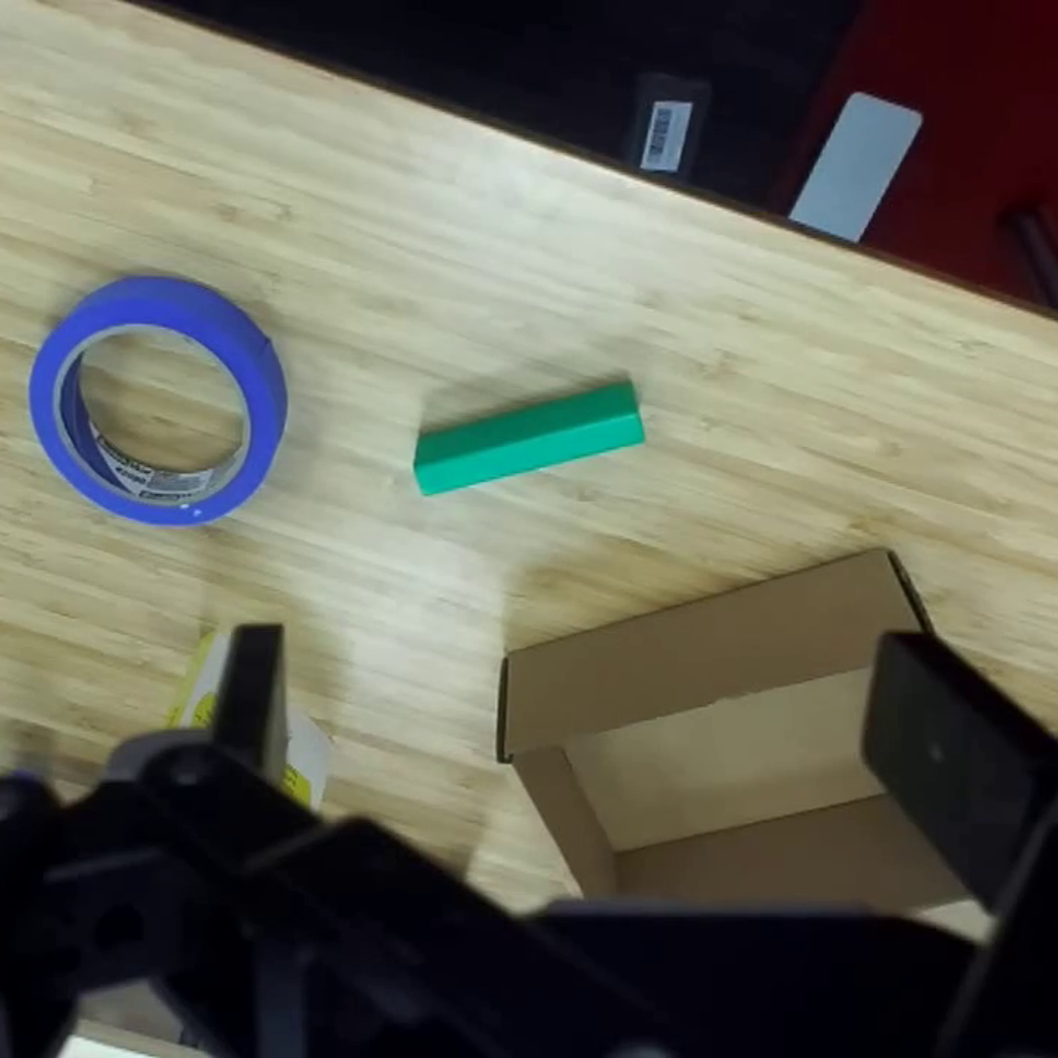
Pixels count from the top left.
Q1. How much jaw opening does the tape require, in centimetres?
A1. 10.0

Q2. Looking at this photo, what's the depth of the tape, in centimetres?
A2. 41.1

